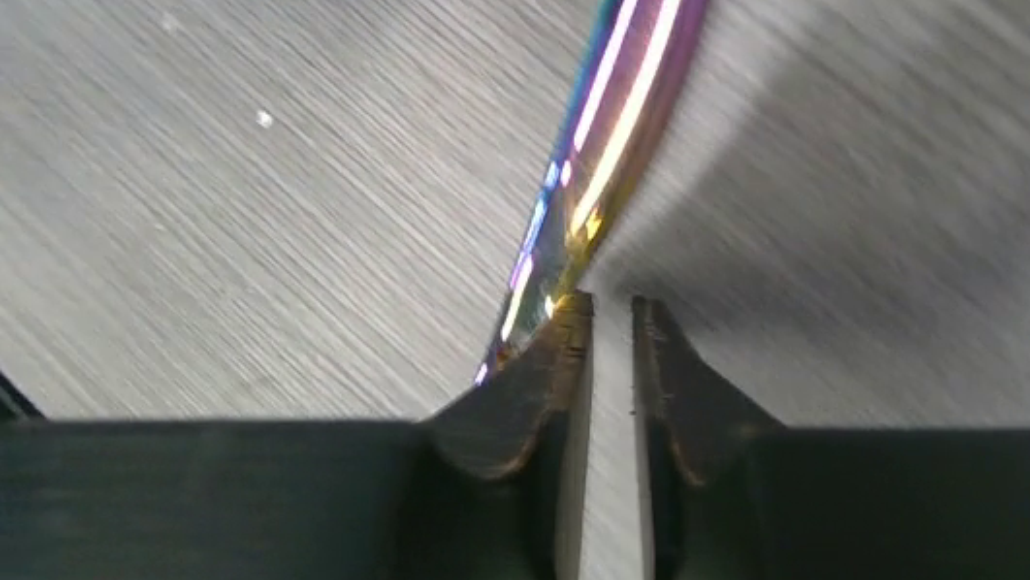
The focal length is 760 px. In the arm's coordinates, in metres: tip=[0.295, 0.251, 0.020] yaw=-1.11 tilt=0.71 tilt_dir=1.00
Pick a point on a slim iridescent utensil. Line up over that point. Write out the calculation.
Slim iridescent utensil: pixel (648, 20)
Going straight down, the gripper lands at: (620, 304)
Offset right in the image ~ 0.007 m
Offset up in the image ~ 0.055 m
Image right, in the arm's axes = (cos(yaw), sin(yaw)) = (cos(-1.11), sin(-1.11)) = (0.445, -0.896)
Image up, in the arm's axes = (-sin(yaw), cos(yaw)) = (0.896, 0.445)
Move = offset right * image right + offset up * image up = 0.007 * (0.445, -0.896) + 0.055 * (0.896, 0.445) = (0.052, 0.018) m
New position = tip + move = (0.295, 0.251) + (0.052, 0.018) = (0.347, 0.269) m
Distance to move = sqrt(0.052**2 + 0.018**2) = 0.055 m
Lined up to begin with (within 0.02 m)? 0.055 >= 0.02, so no
